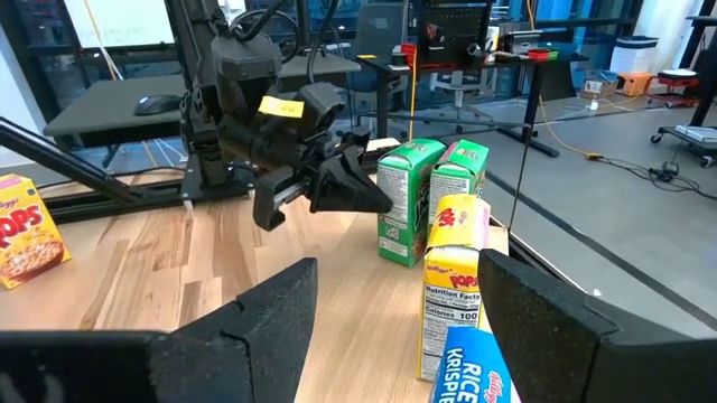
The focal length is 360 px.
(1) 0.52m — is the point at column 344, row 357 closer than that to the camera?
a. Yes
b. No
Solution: a. Yes
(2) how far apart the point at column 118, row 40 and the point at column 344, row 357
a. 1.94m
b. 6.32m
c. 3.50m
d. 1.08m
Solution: c. 3.50m
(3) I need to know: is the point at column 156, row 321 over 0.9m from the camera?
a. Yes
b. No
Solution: b. No
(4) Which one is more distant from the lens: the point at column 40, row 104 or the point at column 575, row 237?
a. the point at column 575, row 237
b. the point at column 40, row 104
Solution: b. the point at column 40, row 104
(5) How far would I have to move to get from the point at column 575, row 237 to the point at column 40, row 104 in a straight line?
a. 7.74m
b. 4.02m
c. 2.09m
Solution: b. 4.02m
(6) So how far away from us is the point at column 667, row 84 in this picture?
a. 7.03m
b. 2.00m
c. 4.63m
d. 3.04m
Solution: c. 4.63m
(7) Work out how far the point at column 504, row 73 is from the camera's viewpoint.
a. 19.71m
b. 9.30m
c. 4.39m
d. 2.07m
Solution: c. 4.39m
